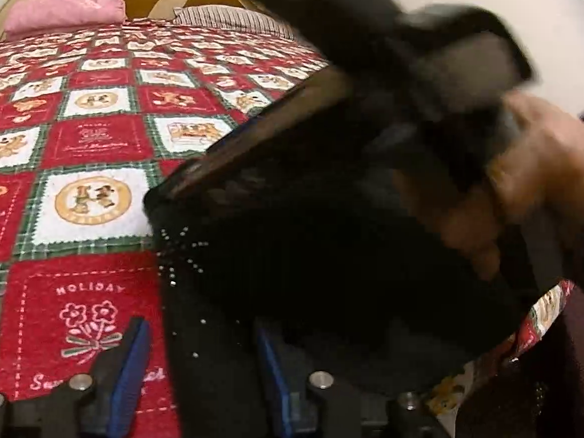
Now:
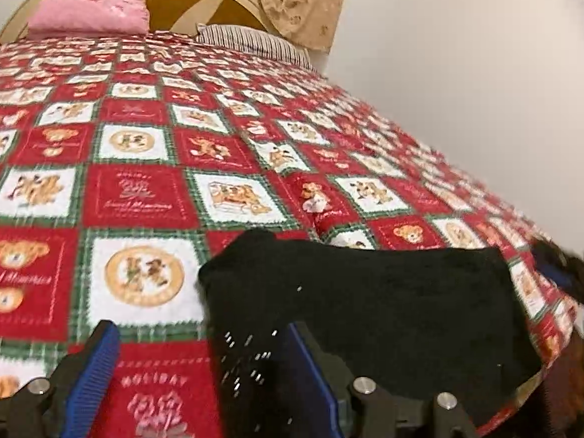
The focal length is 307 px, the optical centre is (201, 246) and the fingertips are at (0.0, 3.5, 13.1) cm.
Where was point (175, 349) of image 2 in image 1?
[115, 260]
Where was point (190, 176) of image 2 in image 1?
[150, 120]
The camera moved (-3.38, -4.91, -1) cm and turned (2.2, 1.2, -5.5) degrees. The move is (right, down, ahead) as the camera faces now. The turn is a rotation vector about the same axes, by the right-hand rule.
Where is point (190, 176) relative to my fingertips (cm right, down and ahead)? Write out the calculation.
Same point in image 1: (150, 120)
Lens distortion: too large to triangulate
Depth ≈ 29.6 cm
Right of the camera = (x - centre x) · depth / focal length = (190 - 201) · 29.6 / 307 = -1.1 cm
Down from the camera = (y - centre y) · depth / focal length = (176 - 246) · 29.6 / 307 = -6.7 cm
Offset = (right, down, depth) - fingertips = (-1.1, -6.7, 29.6) - (0.0, 3.5, 13.1) = (-1.1, -10.2, 16.5) cm
Between the fingers? no
